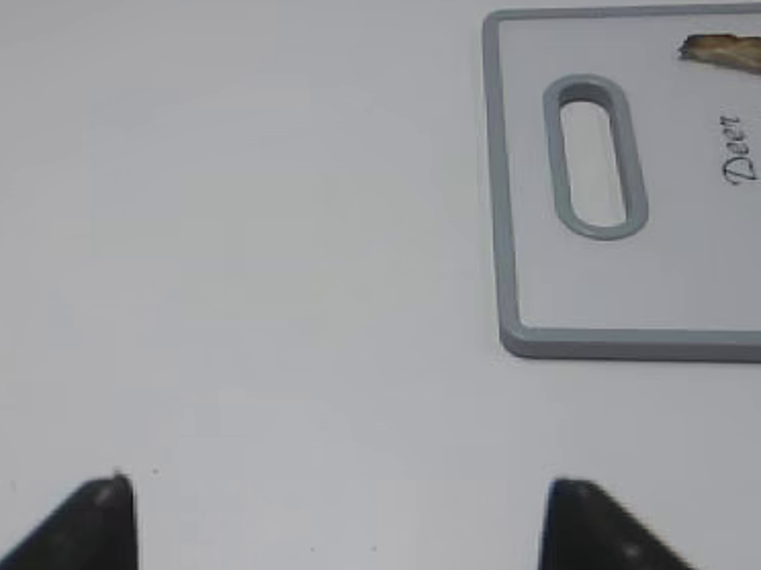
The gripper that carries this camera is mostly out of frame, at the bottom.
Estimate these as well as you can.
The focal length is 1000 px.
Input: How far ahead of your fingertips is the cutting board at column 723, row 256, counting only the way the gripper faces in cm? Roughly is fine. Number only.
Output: 31
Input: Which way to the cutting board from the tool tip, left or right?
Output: right
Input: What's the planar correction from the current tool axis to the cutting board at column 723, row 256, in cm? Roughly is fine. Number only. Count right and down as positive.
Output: 17, 7
